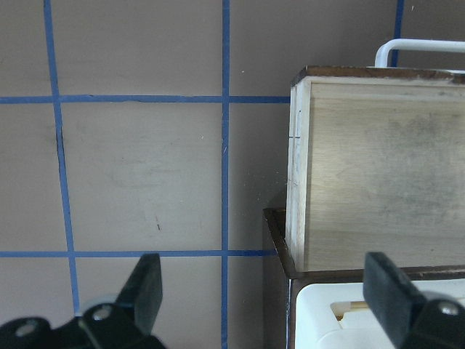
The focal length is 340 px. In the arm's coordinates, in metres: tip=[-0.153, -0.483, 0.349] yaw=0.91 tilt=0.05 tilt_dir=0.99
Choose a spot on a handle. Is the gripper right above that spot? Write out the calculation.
Handle: pixel (397, 43)
Going straight down, the gripper lands at: (240, 152)
Gap right in the image ~ 0.155 m
Gap up in the image ~ 0.127 m
Image right, in the arm's axes = (cos(yaw), sin(yaw)) = (cos(0.91), sin(0.91)) = (0.614, 0.790)
Image up, in the arm's axes = (-sin(yaw), cos(yaw)) = (-0.790, 0.614)
Move = gap right * image right + gap up * image up = 0.155 * (0.614, 0.790) + 0.127 * (-0.790, 0.614) = (-0.005, 0.200) m
New position = tip + move = (-0.153, -0.483) + (-0.005, 0.200) = (-0.158, -0.283) m
Distance to move = sqrt((-0.005)**2 + 0.200**2) = 0.200 m
Lined up (within 0.02 m)? 0.200 >= 0.02, so no
